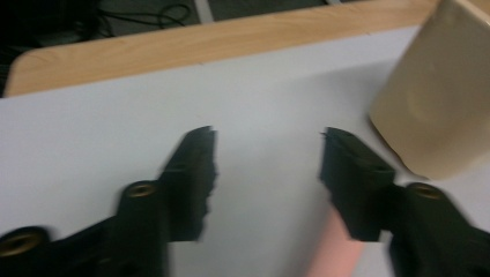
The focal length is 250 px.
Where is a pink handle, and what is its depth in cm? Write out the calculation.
Pixel: (336, 255)
Edges: (320, 243), (359, 257)
Size in pixels = √((359 − 320)² + (257 − 243)²) = 41 px
True size ≈ 2.3 cm
Depth = focal length × true size / size in pixels = 250 × 2.3 / 41 = 14.0 cm
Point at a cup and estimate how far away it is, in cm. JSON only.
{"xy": [439, 97], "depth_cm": 15.0}
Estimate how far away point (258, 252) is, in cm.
16.2
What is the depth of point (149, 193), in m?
0.069
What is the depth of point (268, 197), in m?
0.182
